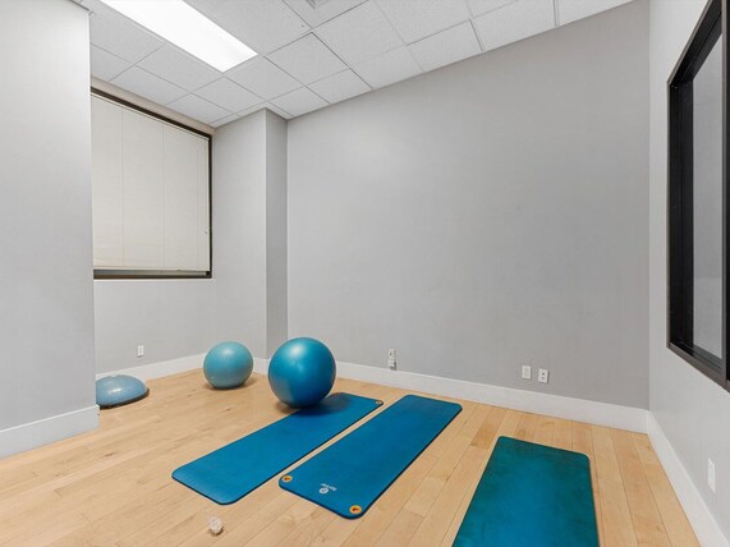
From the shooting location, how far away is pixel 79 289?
251cm

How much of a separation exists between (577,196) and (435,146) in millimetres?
1272

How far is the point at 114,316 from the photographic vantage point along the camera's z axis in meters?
3.48

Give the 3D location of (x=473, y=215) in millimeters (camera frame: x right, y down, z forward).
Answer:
(940, -504, 3122)

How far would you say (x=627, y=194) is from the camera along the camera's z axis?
2.54 m

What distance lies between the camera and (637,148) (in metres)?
2.52

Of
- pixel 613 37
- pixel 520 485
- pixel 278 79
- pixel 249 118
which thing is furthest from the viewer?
pixel 249 118

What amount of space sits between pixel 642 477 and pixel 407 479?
50.2 inches

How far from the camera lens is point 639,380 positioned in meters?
2.53

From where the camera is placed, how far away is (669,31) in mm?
2076

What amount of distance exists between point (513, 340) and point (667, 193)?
143 cm

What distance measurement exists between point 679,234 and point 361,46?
2620 millimetres

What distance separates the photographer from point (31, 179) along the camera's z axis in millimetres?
2273

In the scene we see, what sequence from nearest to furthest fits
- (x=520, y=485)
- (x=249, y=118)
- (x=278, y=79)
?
(x=520, y=485), (x=278, y=79), (x=249, y=118)

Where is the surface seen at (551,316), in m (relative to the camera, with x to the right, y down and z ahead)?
(1.45, 0.33, 2.81)

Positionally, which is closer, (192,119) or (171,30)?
(171,30)

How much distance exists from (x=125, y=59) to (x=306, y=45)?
1571 mm

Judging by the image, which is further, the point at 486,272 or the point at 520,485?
the point at 486,272

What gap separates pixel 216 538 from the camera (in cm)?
149

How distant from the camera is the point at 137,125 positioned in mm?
3723

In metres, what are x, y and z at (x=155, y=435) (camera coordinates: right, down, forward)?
(-1.46, 1.12, 2.47)

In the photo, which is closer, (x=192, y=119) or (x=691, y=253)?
(x=691, y=253)

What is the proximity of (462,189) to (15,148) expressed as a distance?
10.5 ft
